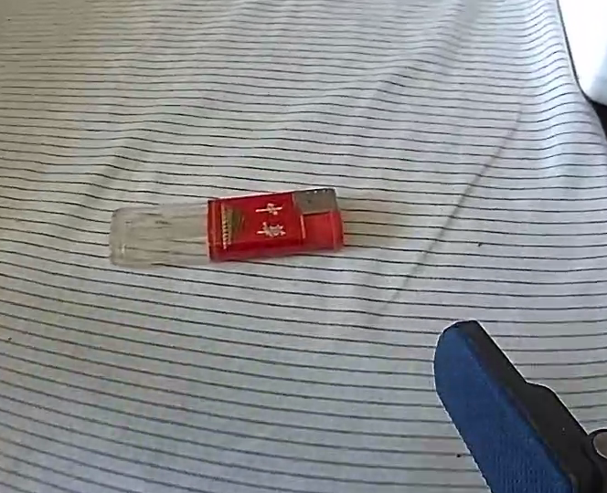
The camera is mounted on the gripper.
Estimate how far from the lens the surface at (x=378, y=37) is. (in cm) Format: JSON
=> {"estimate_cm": 24.8}
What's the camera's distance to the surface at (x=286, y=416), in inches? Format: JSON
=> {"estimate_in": 6.6}
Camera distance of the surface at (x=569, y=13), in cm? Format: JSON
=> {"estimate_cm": 22.9}
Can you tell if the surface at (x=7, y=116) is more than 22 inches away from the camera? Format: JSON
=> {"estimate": false}
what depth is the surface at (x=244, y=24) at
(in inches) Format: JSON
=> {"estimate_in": 10.1}
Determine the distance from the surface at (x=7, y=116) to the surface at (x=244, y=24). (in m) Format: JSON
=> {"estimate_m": 0.123}
